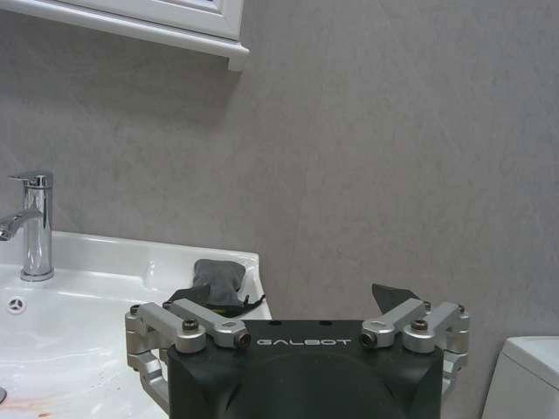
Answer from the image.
At what distance from the camera does the spot at pixel <552, 206> appear (inches)? 32.3
Please tell me the depth of the spot at pixel <155, 215> as seen from the camera. Give it in inches. 27.1
From this vantage point, how far off is the spot at pixel <25, 377> (inches)? 20.4
Let me know the depth of the spot at pixel <229, 269>. Give it in inches. 25.6
camera to the spot at pixel <486, 253> distance pls
Give it in inches. 32.3
Say how far the spot at pixel <454, 264> is from the spot at pixel <229, 269>. Give it in inches. 21.5
Determine whether the spot at pixel <454, 264> is located at a distance greater than 13 inches from the camera. Yes or no? yes
